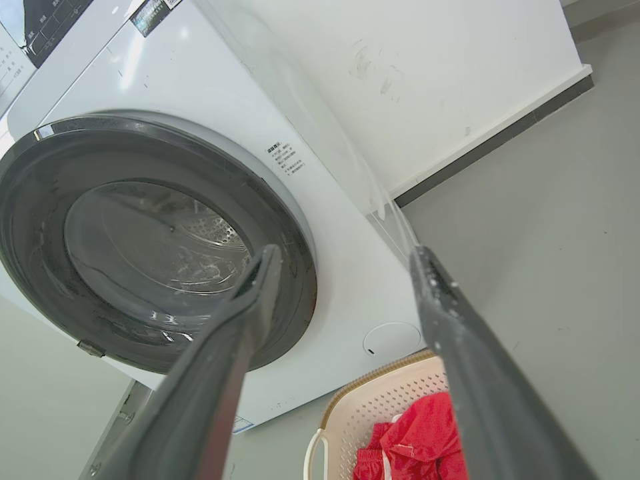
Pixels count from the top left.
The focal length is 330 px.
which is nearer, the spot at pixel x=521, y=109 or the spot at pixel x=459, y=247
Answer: The spot at pixel x=459, y=247
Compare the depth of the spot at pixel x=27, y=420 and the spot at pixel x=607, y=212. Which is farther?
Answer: The spot at pixel x=27, y=420
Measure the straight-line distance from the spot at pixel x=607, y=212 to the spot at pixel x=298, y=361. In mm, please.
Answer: 703 mm
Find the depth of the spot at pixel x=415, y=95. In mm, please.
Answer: 985 mm
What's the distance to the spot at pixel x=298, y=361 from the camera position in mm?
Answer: 689 mm
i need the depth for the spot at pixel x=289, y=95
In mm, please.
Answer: 536 mm
